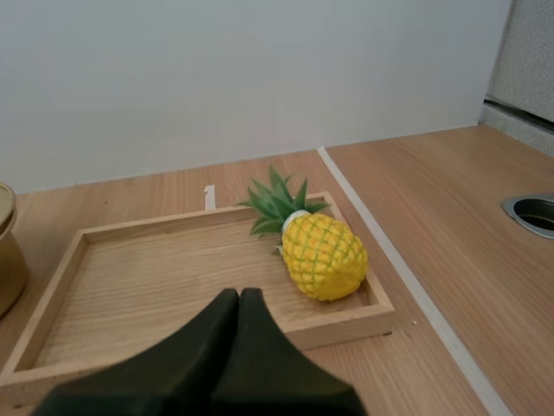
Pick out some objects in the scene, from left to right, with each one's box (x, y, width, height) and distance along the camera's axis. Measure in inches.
1. wooden tray: [0, 207, 394, 197]; 11.2 in
2. gold container: [0, 183, 29, 133]; 11.2 in
3. yellow toy pineapple: [241, 167, 127, 134]; 8.9 in

